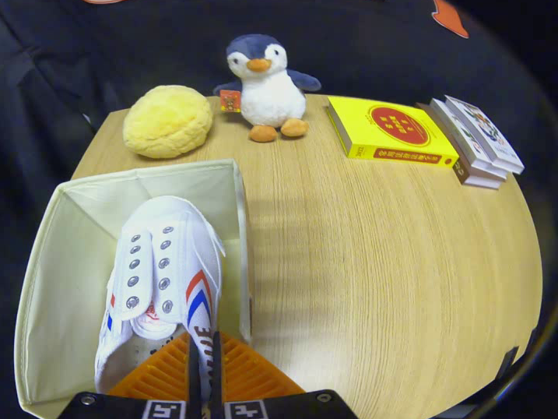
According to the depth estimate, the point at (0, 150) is 39.5 centimeters from the camera.
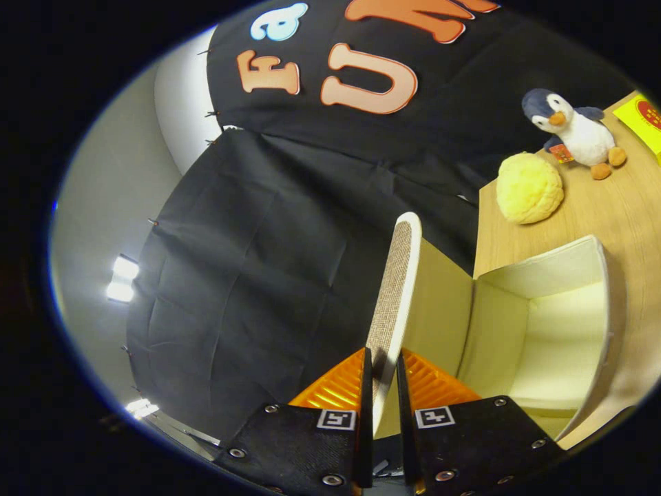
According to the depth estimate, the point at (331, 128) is 80.7 centimeters from the camera.
